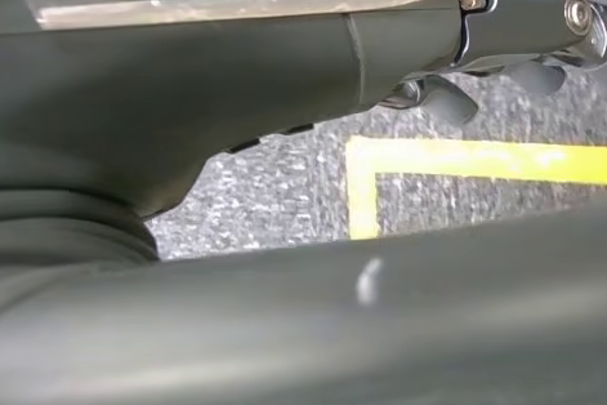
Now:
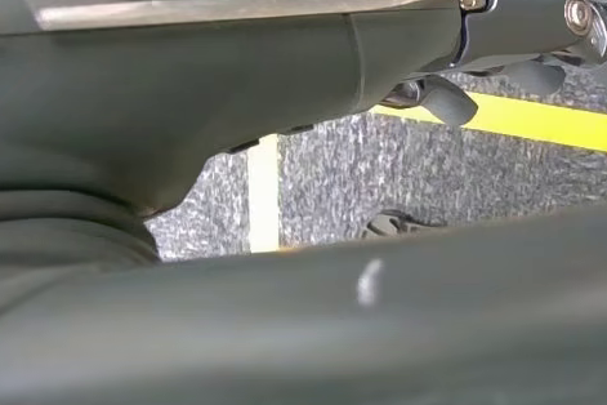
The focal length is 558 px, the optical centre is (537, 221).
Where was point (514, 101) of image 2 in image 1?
[602, 148]
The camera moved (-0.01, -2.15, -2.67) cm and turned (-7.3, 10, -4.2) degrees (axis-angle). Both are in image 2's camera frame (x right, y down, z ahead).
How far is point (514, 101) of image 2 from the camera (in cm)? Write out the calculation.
In image 1: (602, 148)
Lens distortion: small
Corrected for the turn = (602, 148) rotated by (7.3, -10, 4.2) degrees = (513, 76)
Shift in y = 76 - 101 = -25 px
Pixels from centre = 76 - 221 = -145 px
Depth = (focal length · move down - pixels from centre · move ahead) / shift = (558 · (-2.15) - (-145) · (-2.67)) / (-25) = (-1199.7 - 387.15) / (-25) = -1586.85 / (-25) = 63.5 cm
